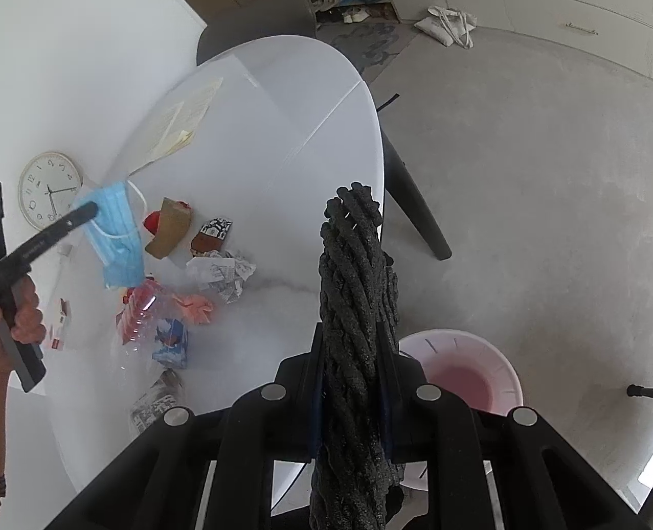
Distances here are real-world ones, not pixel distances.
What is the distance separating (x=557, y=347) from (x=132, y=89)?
1.53 meters

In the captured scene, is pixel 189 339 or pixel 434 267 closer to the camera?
pixel 189 339

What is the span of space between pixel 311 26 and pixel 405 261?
80.0 centimetres

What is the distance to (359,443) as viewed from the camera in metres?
0.08

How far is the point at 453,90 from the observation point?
1222mm

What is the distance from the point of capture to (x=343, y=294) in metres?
0.12

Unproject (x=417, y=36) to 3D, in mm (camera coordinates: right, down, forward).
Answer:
(527, -1390, 1492)

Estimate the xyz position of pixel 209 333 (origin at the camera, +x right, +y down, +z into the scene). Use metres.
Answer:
(-0.137, 0.080, 0.347)

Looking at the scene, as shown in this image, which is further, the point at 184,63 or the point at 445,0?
the point at 445,0

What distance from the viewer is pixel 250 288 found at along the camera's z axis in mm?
339

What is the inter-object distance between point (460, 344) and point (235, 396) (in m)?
0.35

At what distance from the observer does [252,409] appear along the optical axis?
0.07 metres

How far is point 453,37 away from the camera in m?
1.31

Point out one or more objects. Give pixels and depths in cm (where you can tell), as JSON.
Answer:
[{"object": "clear plastic bottle", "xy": [144, 321]}, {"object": "wall clock", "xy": [49, 188]}, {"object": "black twisted foam roll", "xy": [356, 306], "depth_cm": 11.2}, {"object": "mask", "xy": [116, 229], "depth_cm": 28.5}, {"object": "pink bin", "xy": [461, 377], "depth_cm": 55.3}, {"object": "white bag", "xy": [448, 25], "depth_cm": 128.3}]

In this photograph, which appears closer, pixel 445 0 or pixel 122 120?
pixel 122 120

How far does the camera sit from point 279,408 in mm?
73

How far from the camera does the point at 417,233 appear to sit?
3.537ft

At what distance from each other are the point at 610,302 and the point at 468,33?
150.7cm
